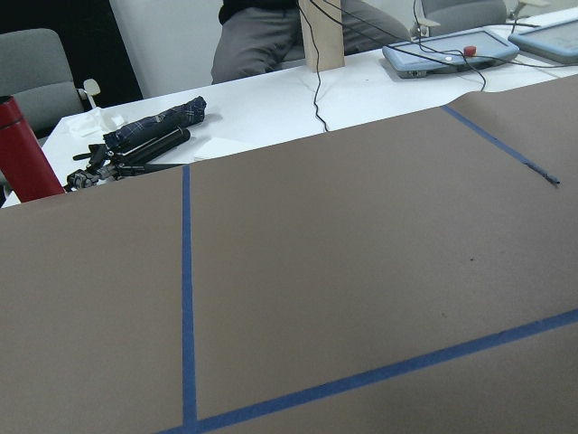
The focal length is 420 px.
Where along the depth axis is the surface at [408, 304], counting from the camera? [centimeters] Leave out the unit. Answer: 35.4
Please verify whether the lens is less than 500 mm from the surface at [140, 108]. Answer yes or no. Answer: no
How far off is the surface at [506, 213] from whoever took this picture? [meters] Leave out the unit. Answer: 0.425
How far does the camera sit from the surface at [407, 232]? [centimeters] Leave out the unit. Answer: 42.6
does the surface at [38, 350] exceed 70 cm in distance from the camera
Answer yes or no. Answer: no
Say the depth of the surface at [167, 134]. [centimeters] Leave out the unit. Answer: 89.8
